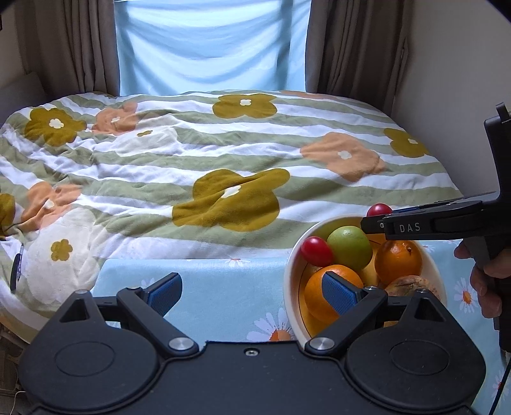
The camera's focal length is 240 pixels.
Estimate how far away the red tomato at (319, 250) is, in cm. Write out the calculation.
Real span ≈ 2.7 cm
Opposite edges: (306, 259), (328, 245)
Apparent span = sqrt((328 - 306)^2 + (259 - 245)^2) = 26 px
Depth = focal length * real span / apparent span = 240 * 2.7 / 26 = 24.9 cm
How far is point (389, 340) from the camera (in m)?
0.06
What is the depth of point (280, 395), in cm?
4.4
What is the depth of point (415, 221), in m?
0.14
